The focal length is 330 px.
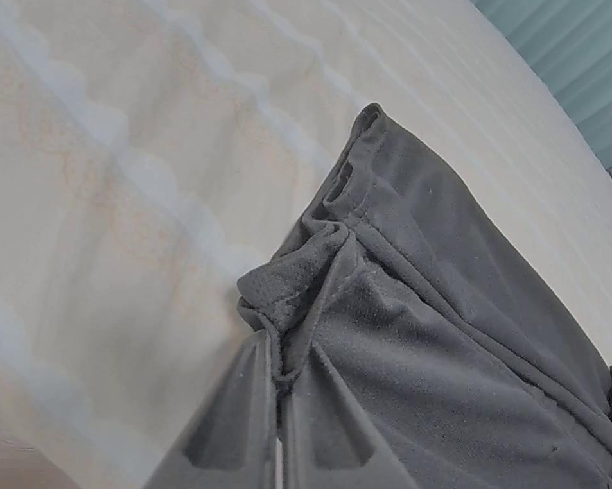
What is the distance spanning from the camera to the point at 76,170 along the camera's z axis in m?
0.102

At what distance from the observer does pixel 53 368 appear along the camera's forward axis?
0.270ft

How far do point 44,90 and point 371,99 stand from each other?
0.690 ft

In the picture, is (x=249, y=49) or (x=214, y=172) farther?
(x=249, y=49)

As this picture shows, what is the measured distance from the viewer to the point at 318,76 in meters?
0.204

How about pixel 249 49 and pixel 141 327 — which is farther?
pixel 249 49

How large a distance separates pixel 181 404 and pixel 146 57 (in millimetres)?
149

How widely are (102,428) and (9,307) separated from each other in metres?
0.045

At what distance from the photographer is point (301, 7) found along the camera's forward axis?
0.742ft

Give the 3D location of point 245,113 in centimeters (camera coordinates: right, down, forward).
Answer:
(-3.0, -6.5, 15.6)

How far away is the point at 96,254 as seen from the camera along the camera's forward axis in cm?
9.9

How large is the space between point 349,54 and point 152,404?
0.857ft

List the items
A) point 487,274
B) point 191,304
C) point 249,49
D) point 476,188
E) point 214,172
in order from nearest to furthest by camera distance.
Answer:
1. point 191,304
2. point 214,172
3. point 249,49
4. point 487,274
5. point 476,188

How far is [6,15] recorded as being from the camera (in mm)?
93

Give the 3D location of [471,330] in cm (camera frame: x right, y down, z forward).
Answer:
(9.4, 5.2, 18.3)

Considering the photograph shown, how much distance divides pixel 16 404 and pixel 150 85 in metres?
0.134

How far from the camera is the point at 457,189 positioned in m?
0.209

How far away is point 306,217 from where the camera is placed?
153 millimetres

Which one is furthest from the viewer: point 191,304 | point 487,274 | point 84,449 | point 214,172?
point 487,274

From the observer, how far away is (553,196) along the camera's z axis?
41.2cm

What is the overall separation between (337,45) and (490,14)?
1544 millimetres

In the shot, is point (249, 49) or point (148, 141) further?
point (249, 49)

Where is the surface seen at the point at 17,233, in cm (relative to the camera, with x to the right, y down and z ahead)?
(-9.2, 0.1, 8.6)
